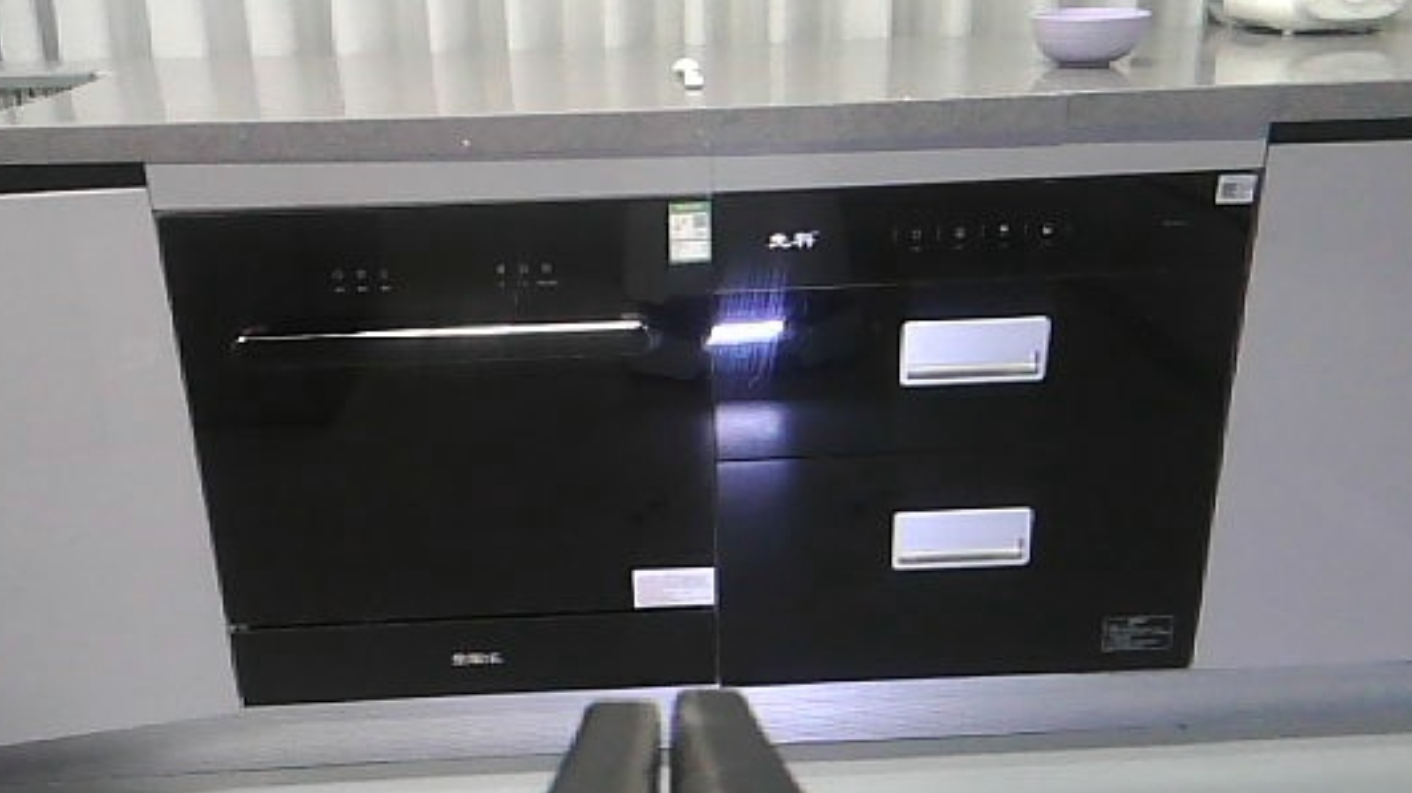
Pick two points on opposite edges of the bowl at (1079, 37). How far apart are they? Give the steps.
Actual size ≈ 12.3 cm
Endpoints: (1036, 39), (1145, 36)
Size in the image = √((1145 - 1036)² + (39 - 36)²) = 109 px
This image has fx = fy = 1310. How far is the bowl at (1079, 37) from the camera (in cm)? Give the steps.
Distance from the camera = focal length × actual size / size in the image = 1310 × 12.3 / 109 = 147.8 cm
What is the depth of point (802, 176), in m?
1.339
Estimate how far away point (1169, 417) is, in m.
1.462
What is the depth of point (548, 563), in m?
1.515
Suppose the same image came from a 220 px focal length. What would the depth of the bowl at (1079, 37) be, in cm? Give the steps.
Distance from the camera = focal length × actual size / size in the image = 220 × 12.3 / 109 = 24.8 cm
